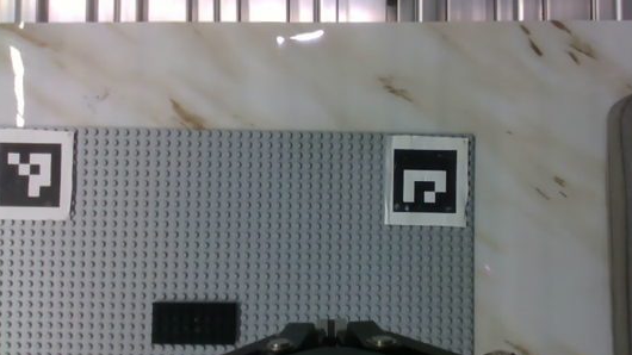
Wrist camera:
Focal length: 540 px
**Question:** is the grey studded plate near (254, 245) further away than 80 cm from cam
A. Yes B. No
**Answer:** B.

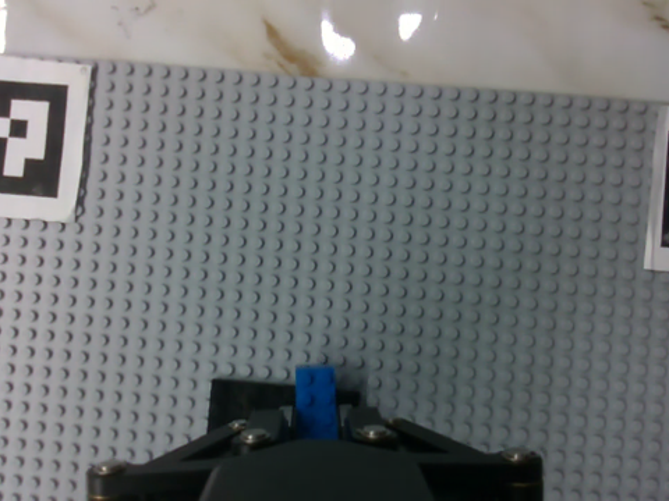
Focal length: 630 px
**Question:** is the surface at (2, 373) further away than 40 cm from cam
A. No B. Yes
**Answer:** A.

